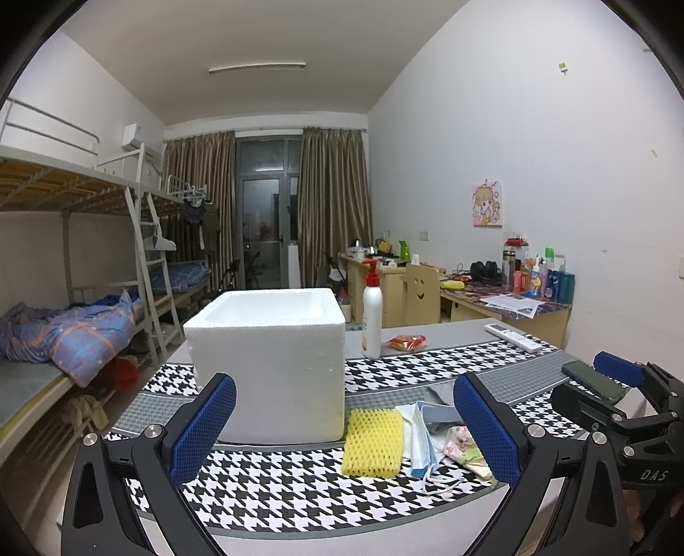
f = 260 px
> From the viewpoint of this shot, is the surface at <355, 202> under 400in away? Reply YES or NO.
YES
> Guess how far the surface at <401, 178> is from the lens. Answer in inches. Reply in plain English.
Looking through the camera, the surface at <401, 178> is about 110.8in away.
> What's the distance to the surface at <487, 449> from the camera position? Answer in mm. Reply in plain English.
The z-distance from the camera to the surface at <487, 449> is 72mm.
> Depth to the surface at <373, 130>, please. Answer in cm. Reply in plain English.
The z-distance from the camera to the surface at <373, 130> is 347.7cm.
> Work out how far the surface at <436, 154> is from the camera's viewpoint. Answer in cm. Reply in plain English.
The camera sees the surface at <436, 154> at a depth of 203.0cm.
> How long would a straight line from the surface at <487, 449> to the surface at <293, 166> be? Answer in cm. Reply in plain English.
The vector from the surface at <487, 449> to the surface at <293, 166> has a length of 433.4cm.
